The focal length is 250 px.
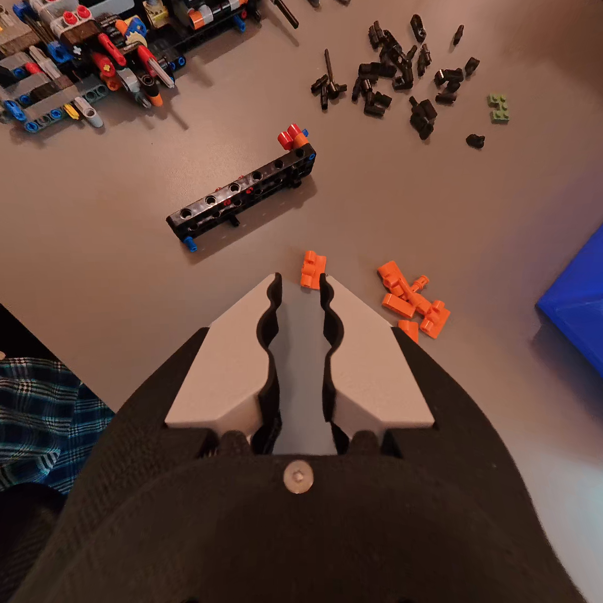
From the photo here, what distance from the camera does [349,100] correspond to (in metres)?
0.202

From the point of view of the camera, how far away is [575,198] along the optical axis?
22.3 cm

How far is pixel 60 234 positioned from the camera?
15.6cm

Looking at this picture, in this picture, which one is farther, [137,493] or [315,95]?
[315,95]

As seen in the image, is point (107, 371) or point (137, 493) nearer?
point (137, 493)

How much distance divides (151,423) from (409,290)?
0.539 ft

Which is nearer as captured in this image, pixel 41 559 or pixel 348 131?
pixel 41 559

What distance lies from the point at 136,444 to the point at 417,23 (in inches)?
13.50

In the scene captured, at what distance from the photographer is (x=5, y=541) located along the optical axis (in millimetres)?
126

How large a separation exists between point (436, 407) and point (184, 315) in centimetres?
14.6

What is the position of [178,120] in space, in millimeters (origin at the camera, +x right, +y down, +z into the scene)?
(-87, -127, 178)

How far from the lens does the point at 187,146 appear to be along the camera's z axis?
0.578 feet

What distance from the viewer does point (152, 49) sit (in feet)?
0.562

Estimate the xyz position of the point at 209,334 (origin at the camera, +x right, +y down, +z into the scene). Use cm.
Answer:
(-3.3, 1.2, 9.0)

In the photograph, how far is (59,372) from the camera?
24.1 centimetres

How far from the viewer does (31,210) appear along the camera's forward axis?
15.5cm

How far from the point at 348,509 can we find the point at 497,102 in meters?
0.318

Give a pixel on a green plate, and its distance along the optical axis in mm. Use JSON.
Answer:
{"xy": [498, 107], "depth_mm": 220}

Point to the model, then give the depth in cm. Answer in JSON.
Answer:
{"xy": [97, 55], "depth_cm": 14.8}
